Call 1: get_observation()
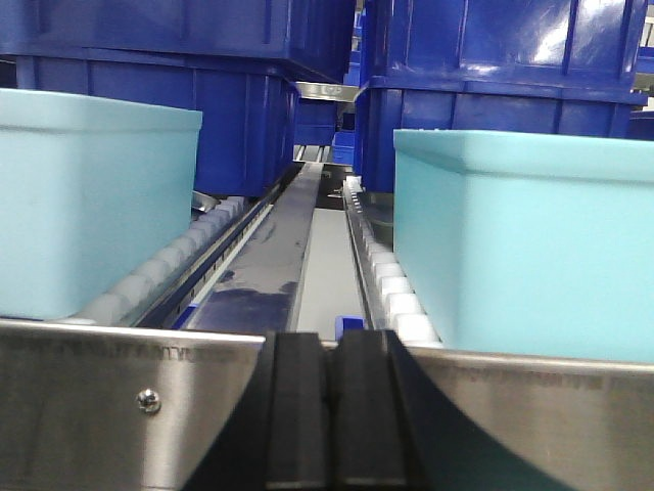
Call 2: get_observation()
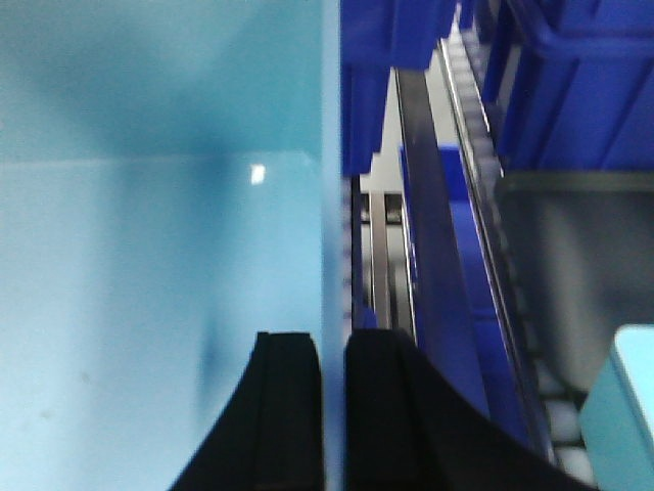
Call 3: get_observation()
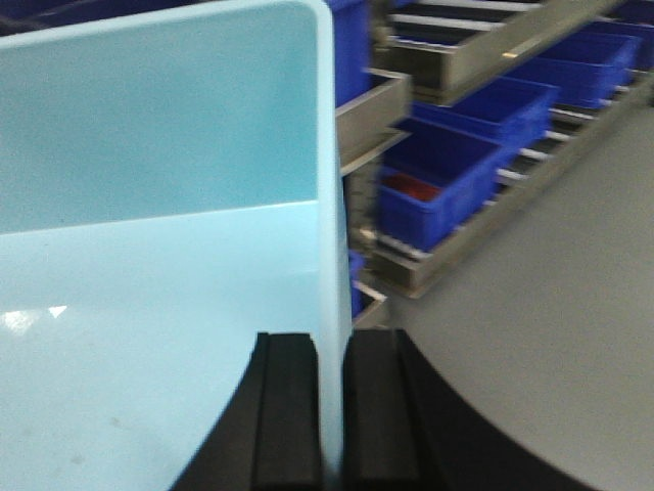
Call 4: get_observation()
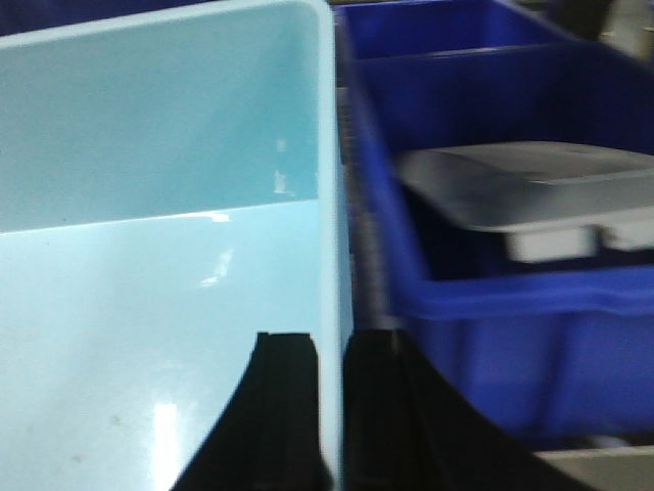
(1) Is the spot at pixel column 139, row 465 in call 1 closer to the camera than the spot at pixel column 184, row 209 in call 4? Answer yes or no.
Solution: yes
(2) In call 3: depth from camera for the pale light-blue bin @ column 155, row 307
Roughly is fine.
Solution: 21 centimeters
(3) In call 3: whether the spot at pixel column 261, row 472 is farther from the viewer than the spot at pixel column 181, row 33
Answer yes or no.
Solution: no
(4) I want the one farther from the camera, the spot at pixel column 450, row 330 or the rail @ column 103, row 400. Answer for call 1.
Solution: the spot at pixel column 450, row 330
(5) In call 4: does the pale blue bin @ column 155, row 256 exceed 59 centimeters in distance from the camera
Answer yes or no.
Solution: no
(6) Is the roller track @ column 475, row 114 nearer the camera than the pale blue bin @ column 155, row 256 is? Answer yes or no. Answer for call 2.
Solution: no
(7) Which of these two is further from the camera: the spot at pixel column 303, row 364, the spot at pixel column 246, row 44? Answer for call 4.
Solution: the spot at pixel column 246, row 44
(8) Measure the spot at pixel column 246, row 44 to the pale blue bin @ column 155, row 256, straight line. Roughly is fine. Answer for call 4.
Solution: 11 centimeters
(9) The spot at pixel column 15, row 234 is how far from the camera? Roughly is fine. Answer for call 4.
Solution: 25 centimeters
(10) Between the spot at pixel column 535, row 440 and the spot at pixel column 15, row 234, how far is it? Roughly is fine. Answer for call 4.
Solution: 38 centimeters
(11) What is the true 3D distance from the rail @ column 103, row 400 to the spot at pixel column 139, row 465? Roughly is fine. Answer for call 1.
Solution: 3 centimeters
